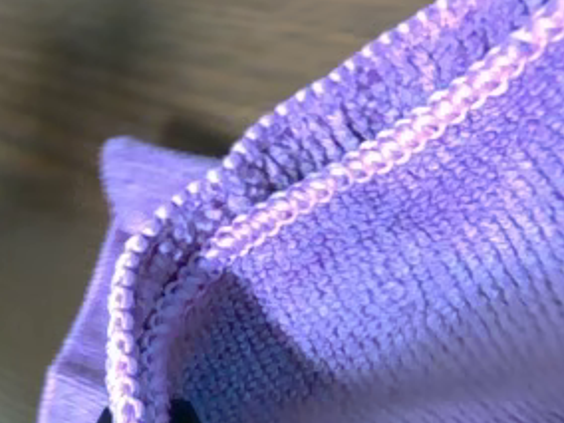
- Of the spot at [443, 261] and the spot at [74, 308], which is a longer way from the camera?
- the spot at [74, 308]
- What's the depth of the spot at [320, 298] in this frame? Use centimetres. Roughly is fine. Write numbers in words.
- twelve centimetres
- The spot at [207, 14] or the spot at [340, 181], farther from camera?
- the spot at [207, 14]
